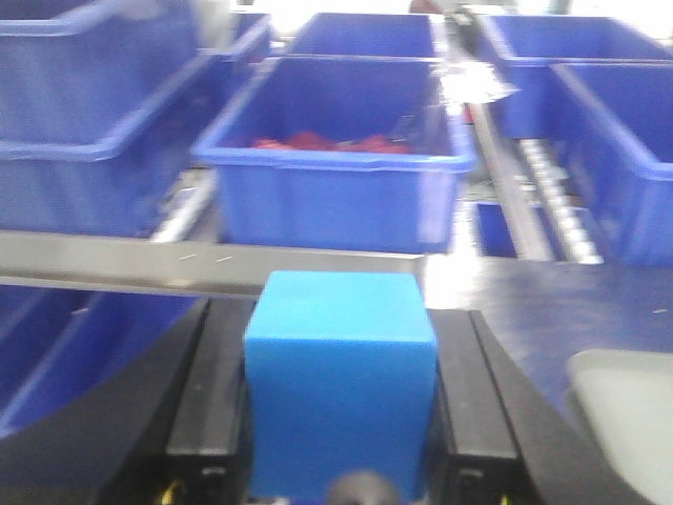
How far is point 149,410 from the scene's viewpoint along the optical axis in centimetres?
7.7

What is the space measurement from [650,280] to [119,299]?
1167 mm

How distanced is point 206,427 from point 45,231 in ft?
2.682

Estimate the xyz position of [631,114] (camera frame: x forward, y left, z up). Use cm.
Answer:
(100.6, -59.3, 21.7)

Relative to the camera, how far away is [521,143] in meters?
1.091

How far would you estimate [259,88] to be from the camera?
945mm

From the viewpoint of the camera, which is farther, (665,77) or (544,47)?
(544,47)

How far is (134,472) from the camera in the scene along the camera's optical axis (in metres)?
0.068

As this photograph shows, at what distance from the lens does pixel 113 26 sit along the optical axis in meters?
0.746

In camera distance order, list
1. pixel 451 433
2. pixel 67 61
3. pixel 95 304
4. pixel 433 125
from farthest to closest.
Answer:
pixel 95 304 > pixel 433 125 > pixel 67 61 > pixel 451 433

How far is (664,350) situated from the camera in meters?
0.526

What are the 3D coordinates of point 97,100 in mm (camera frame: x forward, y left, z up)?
(724, 310, 175)

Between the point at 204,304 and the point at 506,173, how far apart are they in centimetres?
89.0

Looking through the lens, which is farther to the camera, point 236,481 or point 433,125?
point 433,125

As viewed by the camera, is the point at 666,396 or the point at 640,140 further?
the point at 640,140

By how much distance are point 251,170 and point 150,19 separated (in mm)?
356

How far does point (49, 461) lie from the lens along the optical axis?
0.207 feet

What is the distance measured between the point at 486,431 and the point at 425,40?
4.853 feet

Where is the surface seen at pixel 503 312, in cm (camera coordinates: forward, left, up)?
(58.2, -20.1, -9.6)

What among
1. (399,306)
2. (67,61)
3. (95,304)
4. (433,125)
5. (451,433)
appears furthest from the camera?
(95,304)

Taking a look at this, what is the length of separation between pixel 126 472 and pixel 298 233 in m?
0.675

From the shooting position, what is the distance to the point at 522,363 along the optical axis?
50.8cm

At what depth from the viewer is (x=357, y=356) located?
0.307 feet
